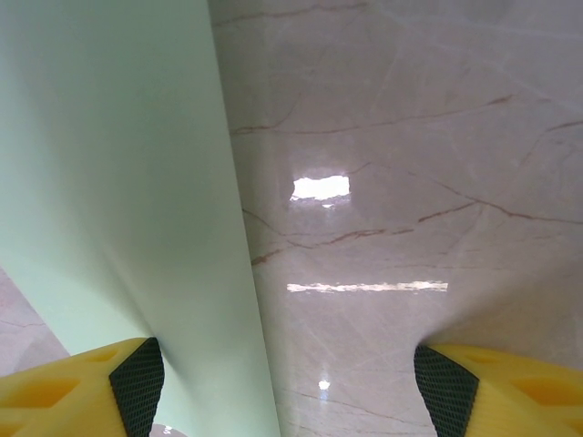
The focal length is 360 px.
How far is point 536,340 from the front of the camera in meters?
0.077

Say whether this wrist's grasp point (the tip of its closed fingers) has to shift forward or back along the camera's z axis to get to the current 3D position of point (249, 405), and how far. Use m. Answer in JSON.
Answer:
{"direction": "forward", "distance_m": 0.029}

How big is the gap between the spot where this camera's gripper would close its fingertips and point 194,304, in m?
0.029

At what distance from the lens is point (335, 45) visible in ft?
0.166

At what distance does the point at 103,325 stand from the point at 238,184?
3.14 inches

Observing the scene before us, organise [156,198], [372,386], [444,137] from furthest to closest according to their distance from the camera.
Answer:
[372,386]
[156,198]
[444,137]

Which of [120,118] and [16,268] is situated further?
[16,268]

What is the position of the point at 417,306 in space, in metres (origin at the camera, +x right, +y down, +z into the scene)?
(0.029, 0.019, 0.079)

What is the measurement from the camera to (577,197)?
56 mm

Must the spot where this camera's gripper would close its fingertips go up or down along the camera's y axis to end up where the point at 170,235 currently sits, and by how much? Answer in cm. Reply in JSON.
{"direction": "up", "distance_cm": 3.2}

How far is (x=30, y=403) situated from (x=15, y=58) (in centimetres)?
6.4

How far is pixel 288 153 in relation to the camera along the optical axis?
0.063 meters

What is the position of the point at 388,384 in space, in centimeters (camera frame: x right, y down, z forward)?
(2.9, 4.7, 10.1)

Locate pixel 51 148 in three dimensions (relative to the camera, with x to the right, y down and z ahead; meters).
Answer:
(-0.050, -0.015, 0.075)

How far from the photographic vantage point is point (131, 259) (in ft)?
0.295

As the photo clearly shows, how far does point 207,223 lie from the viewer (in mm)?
77

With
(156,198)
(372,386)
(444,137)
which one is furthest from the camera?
(372,386)

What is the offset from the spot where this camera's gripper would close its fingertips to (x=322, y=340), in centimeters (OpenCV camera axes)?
(0.8, -0.3, 0.2)

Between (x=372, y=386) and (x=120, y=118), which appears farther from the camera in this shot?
(x=372, y=386)

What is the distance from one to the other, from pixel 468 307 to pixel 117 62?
0.271 feet

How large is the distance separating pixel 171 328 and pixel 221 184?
5.3 cm

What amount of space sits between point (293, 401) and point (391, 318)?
5.8 centimetres

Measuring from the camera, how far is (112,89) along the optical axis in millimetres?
63

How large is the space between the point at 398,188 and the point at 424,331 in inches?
1.59

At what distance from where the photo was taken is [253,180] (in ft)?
0.225

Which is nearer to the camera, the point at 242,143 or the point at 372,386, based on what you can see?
the point at 242,143

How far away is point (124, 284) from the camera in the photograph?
0.098 m
